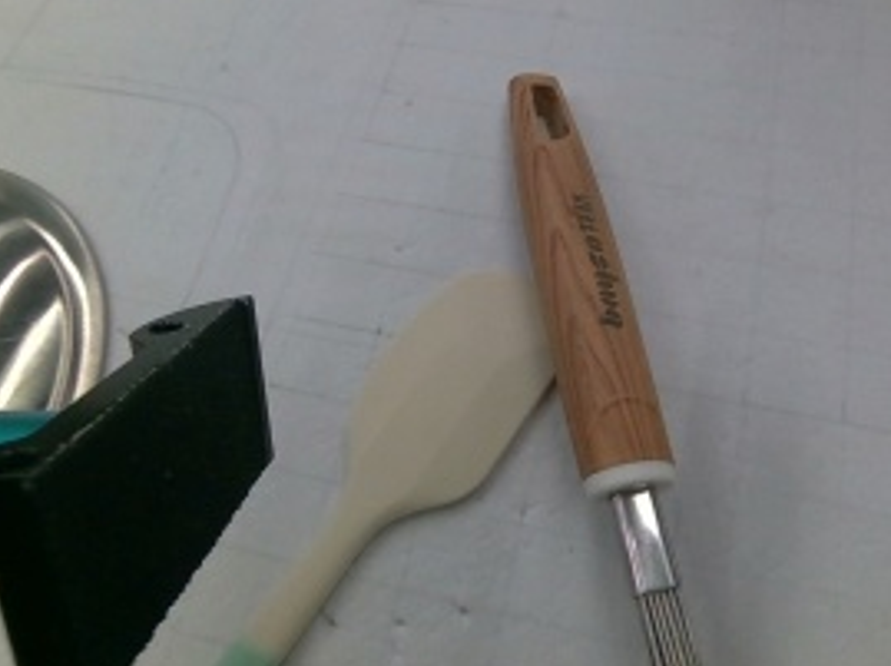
Input: In the real world, how wide is the wooden handle located at (x=587, y=303)?
Output: 2.0 centimeters.
